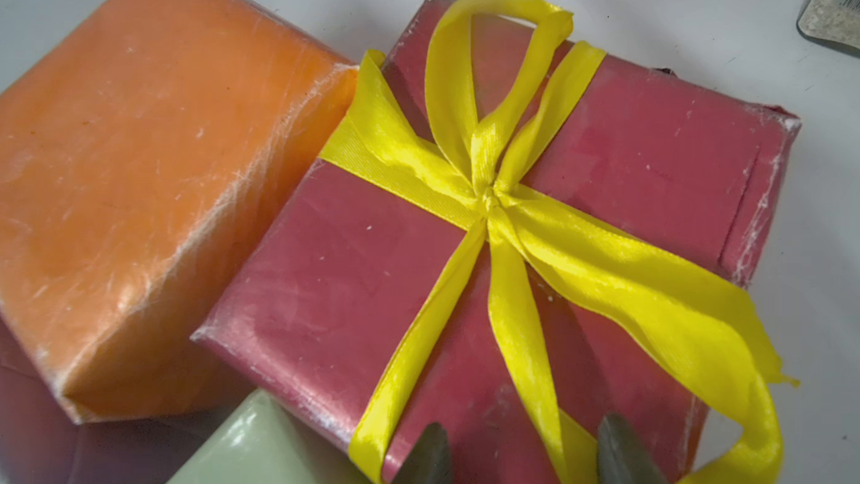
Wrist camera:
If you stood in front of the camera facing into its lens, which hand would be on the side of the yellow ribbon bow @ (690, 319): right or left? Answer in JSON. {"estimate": "left"}
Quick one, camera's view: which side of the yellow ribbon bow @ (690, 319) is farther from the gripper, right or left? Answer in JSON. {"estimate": "right"}
